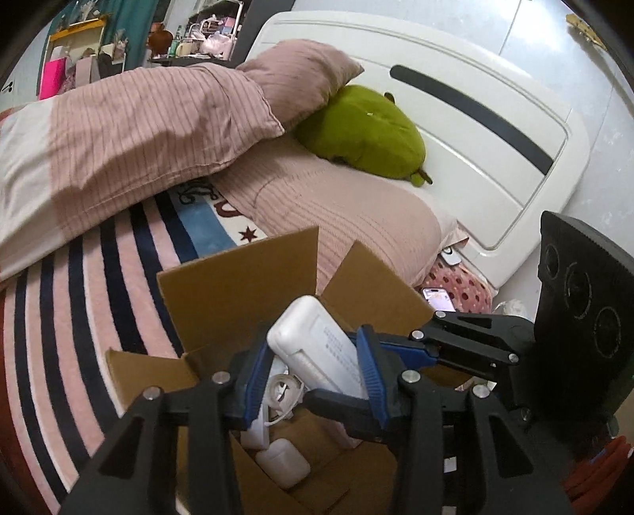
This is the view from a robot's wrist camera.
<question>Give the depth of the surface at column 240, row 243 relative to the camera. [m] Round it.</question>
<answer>0.40 m</answer>
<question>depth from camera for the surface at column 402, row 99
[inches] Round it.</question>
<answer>22 in</answer>
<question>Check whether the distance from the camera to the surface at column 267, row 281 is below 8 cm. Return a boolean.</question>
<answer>false</answer>
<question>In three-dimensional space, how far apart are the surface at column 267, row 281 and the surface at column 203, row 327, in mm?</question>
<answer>60 mm</answer>
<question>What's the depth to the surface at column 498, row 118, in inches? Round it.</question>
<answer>15 in</answer>
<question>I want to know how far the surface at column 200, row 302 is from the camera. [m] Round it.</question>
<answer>0.15 m</answer>
